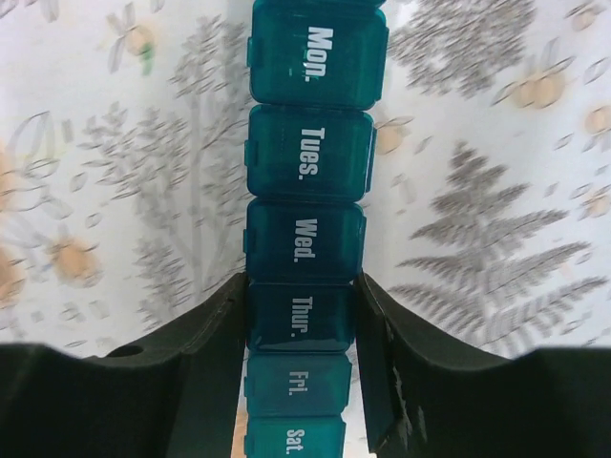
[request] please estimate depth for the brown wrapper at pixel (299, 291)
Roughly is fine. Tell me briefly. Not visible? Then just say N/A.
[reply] N/A
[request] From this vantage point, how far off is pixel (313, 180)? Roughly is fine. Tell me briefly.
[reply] Its depth is about 122 millimetres.
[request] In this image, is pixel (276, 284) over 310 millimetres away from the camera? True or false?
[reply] false
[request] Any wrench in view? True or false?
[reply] false
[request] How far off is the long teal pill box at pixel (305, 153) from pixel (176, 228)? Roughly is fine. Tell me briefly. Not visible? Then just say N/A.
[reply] About 64 millimetres, straight-line.
